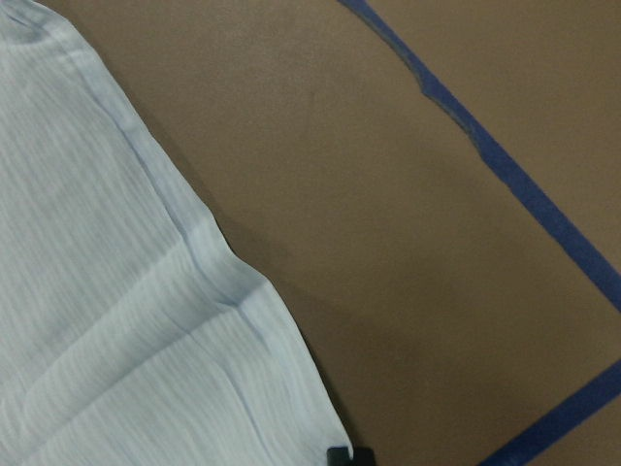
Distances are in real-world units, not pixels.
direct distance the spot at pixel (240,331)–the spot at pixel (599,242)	15.5 cm
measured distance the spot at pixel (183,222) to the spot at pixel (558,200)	16.7 cm
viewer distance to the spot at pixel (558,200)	18.8 cm
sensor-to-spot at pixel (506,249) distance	18.9 cm
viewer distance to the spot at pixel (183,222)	21.4 cm
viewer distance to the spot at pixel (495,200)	19.3 cm
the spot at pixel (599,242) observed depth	18.3 cm
